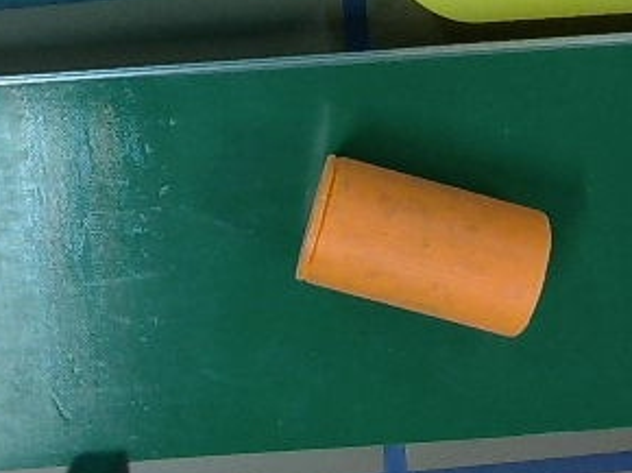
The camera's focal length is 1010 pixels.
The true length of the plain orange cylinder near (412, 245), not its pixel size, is 0.083 m.
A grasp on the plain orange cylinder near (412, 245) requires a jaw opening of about 0.045 m.
